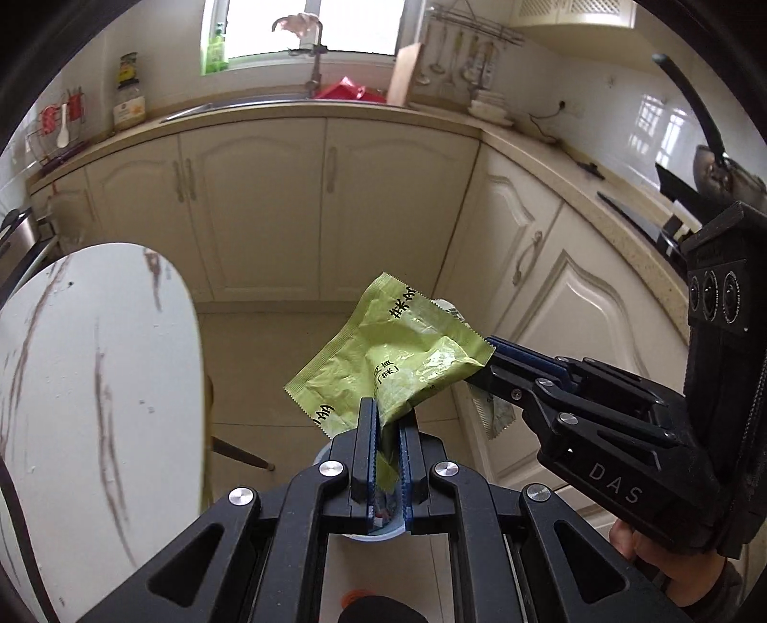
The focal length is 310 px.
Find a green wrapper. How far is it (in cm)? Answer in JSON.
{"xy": [400, 349], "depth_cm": 12.9}
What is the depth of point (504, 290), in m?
0.670
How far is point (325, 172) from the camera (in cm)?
71.3
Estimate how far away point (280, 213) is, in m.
0.786
